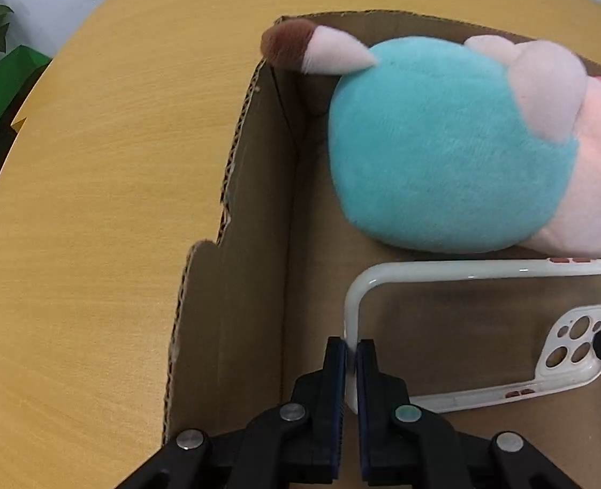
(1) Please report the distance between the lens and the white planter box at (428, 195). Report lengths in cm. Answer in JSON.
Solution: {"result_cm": null}
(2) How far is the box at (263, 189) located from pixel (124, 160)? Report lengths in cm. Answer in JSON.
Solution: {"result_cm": 16.4}
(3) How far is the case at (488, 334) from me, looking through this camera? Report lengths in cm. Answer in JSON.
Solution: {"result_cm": 14.5}
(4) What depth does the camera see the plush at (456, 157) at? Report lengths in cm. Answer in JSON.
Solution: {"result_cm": 9.3}
